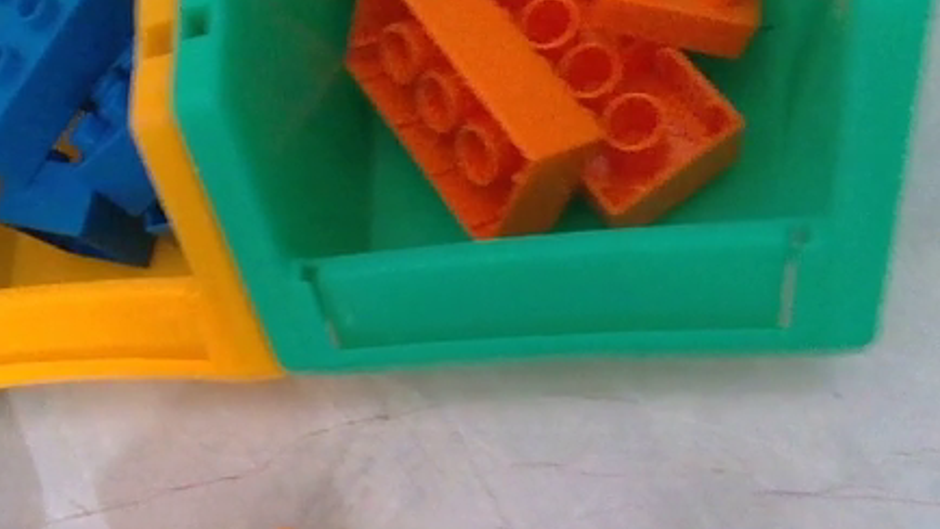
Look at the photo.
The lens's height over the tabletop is 202 mm.
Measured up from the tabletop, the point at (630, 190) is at 24 mm.
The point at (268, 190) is 63 mm above the tabletop.
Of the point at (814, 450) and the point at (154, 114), the point at (154, 114) is higher.
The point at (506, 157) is 39 mm above the tabletop.
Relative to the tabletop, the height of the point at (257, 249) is 59 mm.
